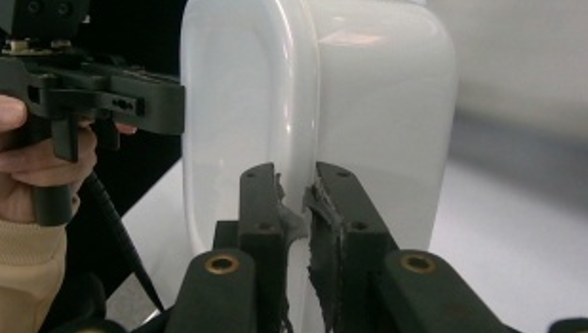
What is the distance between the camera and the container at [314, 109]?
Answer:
10.7 centimetres.
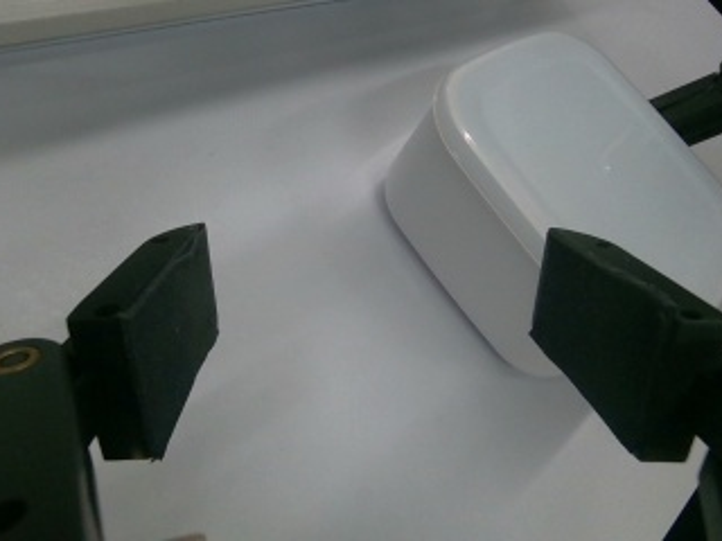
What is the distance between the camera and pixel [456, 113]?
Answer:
16.6 centimetres.
